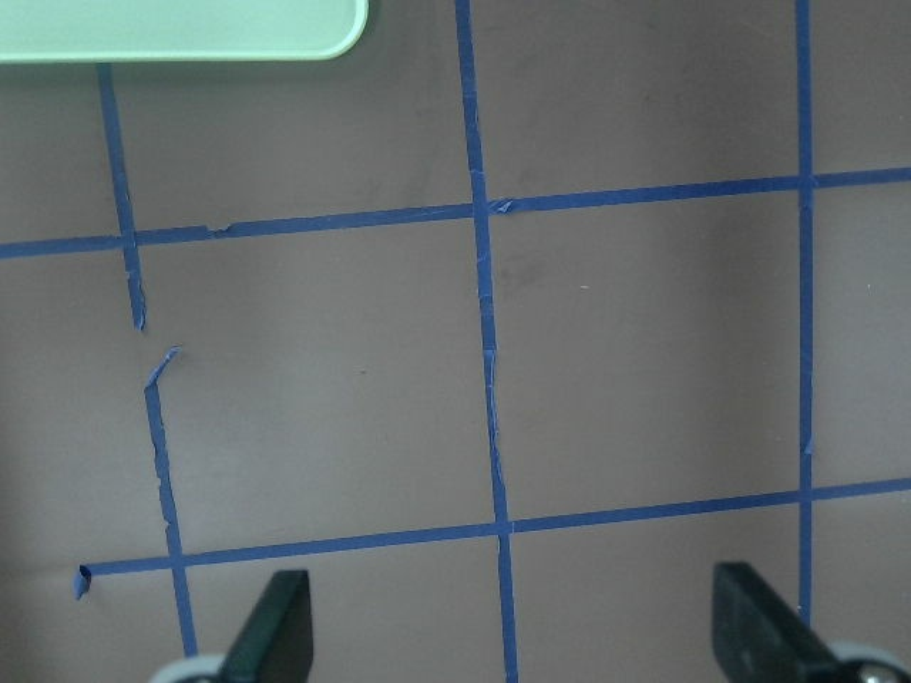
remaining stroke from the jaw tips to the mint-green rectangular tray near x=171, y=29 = 295 mm
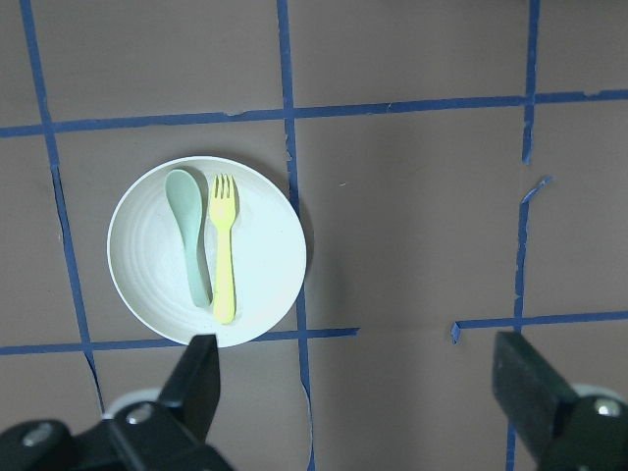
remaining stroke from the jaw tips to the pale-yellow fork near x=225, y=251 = 312 mm
